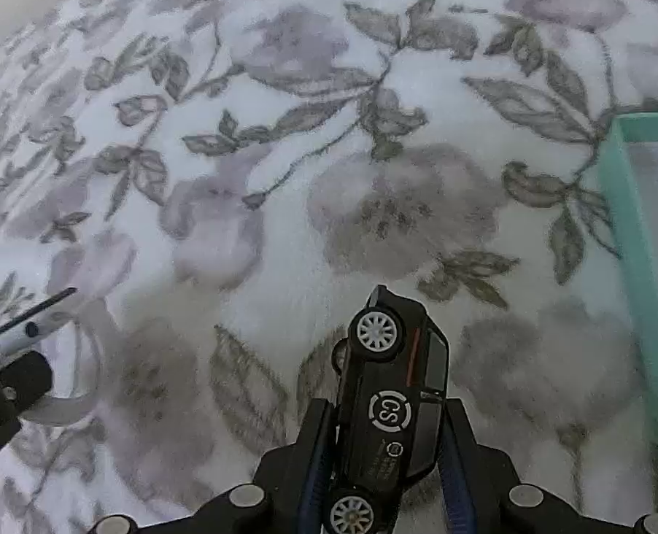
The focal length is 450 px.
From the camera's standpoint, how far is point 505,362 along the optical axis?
0.136 m

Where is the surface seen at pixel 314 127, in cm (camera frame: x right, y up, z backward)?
(-0.8, 6.2, -19.4)

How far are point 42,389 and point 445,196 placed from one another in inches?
6.90

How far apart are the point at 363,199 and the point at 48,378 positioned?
14.9 cm

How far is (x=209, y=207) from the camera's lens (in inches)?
7.60

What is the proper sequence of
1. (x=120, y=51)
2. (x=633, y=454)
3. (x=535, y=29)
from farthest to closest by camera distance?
(x=120, y=51) → (x=535, y=29) → (x=633, y=454)

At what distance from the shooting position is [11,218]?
246 millimetres

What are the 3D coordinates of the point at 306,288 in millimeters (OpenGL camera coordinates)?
(-8, -8, -165)

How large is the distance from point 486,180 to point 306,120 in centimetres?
8.5

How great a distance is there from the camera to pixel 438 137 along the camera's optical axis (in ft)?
0.573

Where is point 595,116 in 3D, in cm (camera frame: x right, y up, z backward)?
(11.1, 6.7, -16.0)

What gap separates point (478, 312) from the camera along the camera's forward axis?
145mm

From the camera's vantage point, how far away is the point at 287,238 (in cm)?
17.6

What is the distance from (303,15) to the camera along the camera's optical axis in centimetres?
23.0

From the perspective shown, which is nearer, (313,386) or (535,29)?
(313,386)

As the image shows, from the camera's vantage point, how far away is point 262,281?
171 millimetres

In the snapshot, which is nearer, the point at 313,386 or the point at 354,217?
the point at 313,386

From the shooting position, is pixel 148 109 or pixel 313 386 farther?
pixel 148 109

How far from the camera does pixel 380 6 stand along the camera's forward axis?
217 mm

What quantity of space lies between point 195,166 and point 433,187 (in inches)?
4.41

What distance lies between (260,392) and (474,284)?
0.277ft

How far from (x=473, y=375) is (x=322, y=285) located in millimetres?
62

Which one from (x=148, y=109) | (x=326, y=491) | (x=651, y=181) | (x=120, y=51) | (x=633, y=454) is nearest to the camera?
(x=326, y=491)
